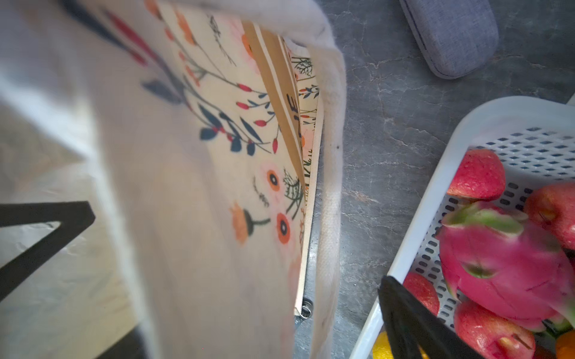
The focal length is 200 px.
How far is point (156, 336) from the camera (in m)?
0.07
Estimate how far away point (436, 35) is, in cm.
21.5
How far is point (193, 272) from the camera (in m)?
0.08
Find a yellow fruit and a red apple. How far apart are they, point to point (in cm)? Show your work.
Yellow fruit: at (380, 347), depth ≈ 25.3 cm
Red apple: at (478, 182), depth ≈ 19.4 cm
Difference in the image plane ≈ 20.8 cm
Depth difference = 25.3 − 19.4 = 5.9 cm
Distance = √(difference in the image plane² + depth difference²) = √(20.8² + 5.9²) = 21.6 cm
